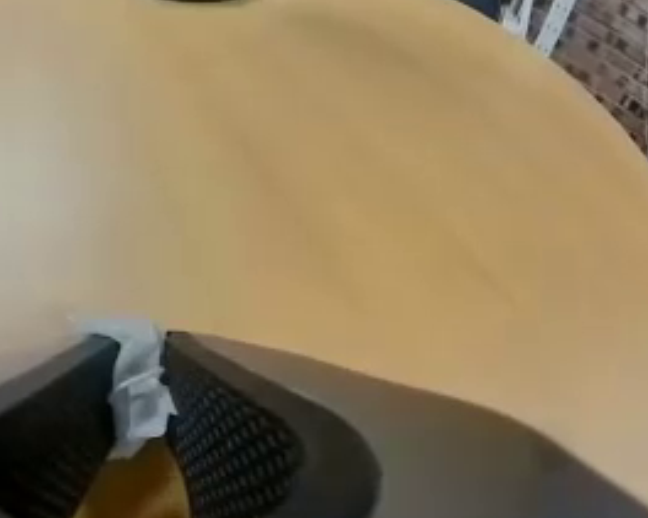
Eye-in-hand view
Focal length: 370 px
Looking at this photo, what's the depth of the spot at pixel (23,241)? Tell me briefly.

4 inches.

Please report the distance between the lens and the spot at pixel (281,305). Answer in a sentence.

The camera is 6 inches from the spot at pixel (281,305).

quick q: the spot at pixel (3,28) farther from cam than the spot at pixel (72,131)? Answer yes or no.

yes

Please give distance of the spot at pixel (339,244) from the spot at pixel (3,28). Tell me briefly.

Roughly 12 inches in a straight line.

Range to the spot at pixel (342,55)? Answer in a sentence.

I'd estimate 11 inches.

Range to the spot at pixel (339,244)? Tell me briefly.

7 inches.

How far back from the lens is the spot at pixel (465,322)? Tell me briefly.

Somewhere near 7 inches.

